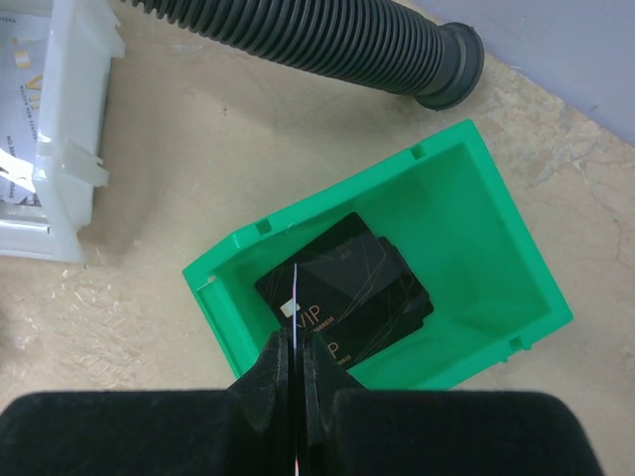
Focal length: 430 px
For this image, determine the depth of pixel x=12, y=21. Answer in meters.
Roughly 0.278m.
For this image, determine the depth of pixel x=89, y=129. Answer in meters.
Roughly 0.265m.
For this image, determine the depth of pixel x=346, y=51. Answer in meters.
Roughly 0.213m.
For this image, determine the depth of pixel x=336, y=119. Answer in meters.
Roughly 0.306m.
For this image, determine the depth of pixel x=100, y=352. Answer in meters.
Roughly 0.281m.
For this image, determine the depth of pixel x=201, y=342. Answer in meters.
Roughly 0.288m.
